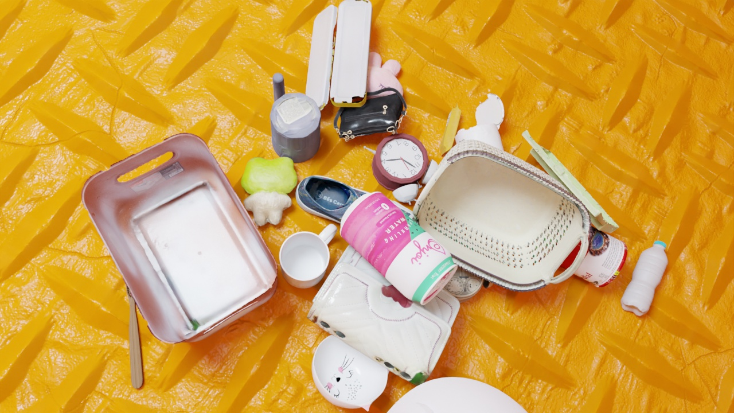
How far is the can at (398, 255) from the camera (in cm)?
75.5
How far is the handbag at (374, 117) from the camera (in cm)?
89.2
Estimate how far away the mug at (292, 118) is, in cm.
86.9
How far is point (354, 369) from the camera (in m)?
0.760
